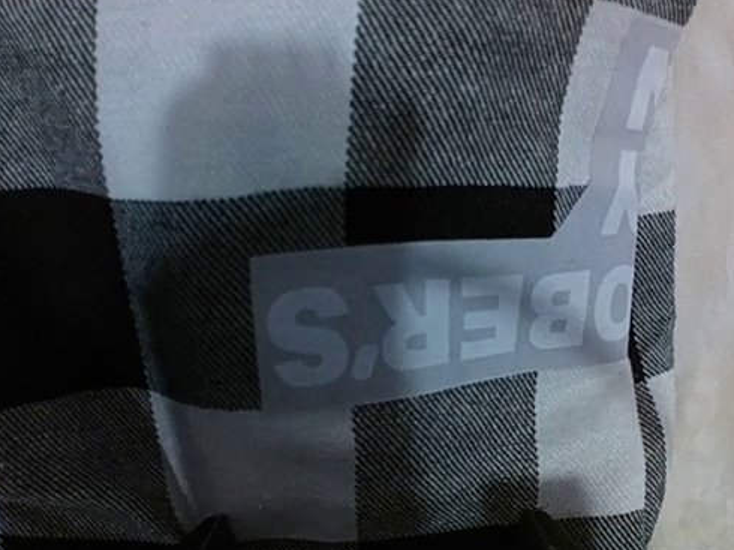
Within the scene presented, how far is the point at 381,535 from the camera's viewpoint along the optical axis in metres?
0.091

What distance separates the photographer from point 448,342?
3.40 inches

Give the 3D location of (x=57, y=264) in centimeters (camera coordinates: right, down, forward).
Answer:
(-5.1, -0.2, 7.4)

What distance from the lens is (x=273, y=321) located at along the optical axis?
3.19 inches

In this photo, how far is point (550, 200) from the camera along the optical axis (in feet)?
0.274

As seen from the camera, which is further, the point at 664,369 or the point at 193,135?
the point at 664,369

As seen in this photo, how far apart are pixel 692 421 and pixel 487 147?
0.105 metres

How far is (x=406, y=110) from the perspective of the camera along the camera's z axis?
7.5 centimetres

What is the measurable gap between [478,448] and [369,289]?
0.122 feet

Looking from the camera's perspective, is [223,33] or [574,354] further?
[574,354]

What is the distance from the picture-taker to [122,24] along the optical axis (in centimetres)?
6.5

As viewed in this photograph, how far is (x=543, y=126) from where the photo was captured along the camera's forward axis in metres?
0.080

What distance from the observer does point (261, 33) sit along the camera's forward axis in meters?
0.069

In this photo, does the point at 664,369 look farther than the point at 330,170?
Yes

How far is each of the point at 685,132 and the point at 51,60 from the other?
4.93 inches

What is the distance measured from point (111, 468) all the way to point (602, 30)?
117mm

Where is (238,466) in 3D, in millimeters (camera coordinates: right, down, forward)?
(-23, 35, 87)

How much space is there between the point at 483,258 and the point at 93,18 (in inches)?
2.92

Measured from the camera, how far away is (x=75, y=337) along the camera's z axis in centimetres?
7.7

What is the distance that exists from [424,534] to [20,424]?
79 mm

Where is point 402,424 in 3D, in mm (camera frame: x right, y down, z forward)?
(6, 27, 88)
